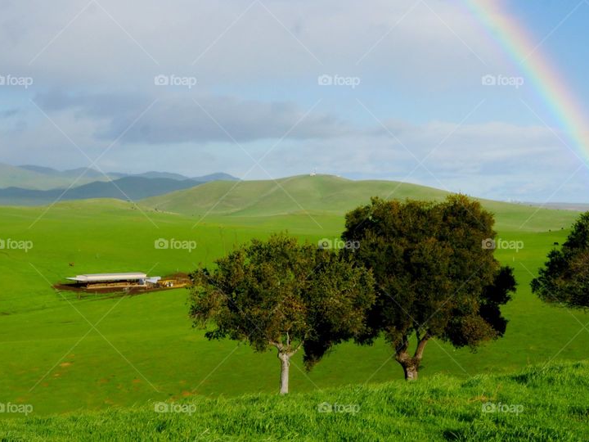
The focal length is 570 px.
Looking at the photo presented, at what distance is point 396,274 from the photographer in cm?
4579

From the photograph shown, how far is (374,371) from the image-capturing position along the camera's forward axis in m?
48.5

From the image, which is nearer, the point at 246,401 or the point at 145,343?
the point at 246,401

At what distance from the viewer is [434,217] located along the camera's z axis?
47.9 metres

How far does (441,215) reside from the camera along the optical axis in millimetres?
48635

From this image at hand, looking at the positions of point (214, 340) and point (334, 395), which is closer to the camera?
point (334, 395)

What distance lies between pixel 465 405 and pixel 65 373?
44060mm

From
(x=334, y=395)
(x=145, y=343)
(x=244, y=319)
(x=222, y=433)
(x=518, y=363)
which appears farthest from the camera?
(x=145, y=343)

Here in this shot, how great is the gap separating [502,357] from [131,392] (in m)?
31.5

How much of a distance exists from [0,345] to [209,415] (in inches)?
2236

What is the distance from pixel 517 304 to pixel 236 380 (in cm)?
4223

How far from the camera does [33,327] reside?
79337 mm

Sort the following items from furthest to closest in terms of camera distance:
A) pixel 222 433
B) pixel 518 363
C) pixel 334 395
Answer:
1. pixel 518 363
2. pixel 334 395
3. pixel 222 433

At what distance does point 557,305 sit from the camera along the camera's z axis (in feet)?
174

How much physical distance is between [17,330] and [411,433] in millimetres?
77543

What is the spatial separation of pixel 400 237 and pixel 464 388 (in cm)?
3088

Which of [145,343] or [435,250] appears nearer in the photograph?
[435,250]

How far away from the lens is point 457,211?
4912cm

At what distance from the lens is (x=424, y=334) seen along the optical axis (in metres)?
47.5

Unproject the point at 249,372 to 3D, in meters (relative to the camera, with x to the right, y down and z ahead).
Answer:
(-3.93, 13.16, 49.73)

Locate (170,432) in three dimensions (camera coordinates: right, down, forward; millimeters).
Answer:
(-2596, 4446, 12076)

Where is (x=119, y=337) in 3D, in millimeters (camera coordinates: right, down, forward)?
(-19789, 13257, 65586)

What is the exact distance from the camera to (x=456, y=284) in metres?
45.5
